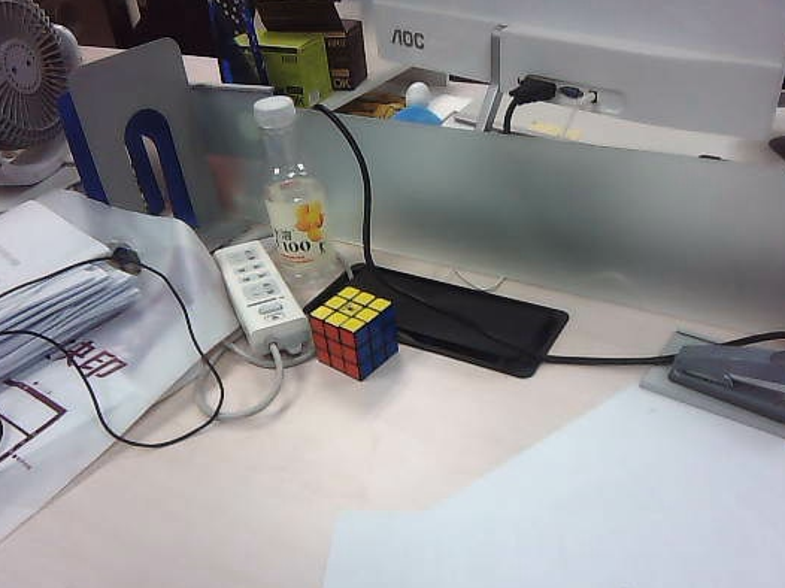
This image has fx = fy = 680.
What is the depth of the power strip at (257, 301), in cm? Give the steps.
Real span ≈ 5.7 cm
Edge pixels: (236, 310), (289, 289)
Span in pixels = √((289 − 236)² + (310 − 289)²) = 57 px
Depth = focal length × real span / span in pixels = 680 × 5.7 / 57 = 68.0 cm
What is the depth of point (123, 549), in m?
0.506
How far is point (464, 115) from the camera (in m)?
1.088
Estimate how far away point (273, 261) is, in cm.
78.6
